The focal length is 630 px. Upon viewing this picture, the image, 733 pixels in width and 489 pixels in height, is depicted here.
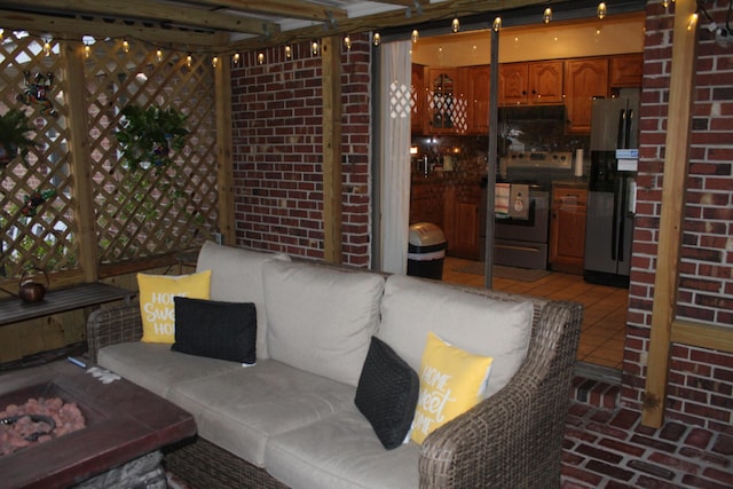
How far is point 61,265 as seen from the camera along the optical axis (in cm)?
418

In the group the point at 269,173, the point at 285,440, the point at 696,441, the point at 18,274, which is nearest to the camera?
the point at 285,440

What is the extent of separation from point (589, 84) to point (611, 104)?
2.53 feet

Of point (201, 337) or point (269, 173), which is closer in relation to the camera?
point (201, 337)

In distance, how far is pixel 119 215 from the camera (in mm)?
4602

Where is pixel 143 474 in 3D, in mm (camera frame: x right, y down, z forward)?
(-777, 803, 2193)

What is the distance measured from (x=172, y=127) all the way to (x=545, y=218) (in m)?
2.84

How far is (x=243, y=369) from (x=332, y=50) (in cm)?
228

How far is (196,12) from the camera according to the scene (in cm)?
411

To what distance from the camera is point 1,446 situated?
2.01m

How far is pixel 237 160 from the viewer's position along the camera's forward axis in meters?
5.03

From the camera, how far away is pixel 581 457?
9.06 ft

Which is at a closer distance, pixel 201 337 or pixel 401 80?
pixel 201 337

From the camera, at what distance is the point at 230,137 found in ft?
16.4

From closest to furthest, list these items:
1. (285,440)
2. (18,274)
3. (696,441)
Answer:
(285,440), (696,441), (18,274)

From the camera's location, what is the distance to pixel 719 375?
2.93 m

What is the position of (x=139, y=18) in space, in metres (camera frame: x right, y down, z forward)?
(-1.53, -1.52, 4.23)

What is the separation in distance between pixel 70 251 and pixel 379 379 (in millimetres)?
2846

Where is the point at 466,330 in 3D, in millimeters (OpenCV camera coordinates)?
(356, 305, 2232)

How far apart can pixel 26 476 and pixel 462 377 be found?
1.33 m

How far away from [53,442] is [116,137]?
2727 millimetres

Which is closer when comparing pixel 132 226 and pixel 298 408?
pixel 298 408

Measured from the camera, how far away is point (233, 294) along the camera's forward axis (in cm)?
315
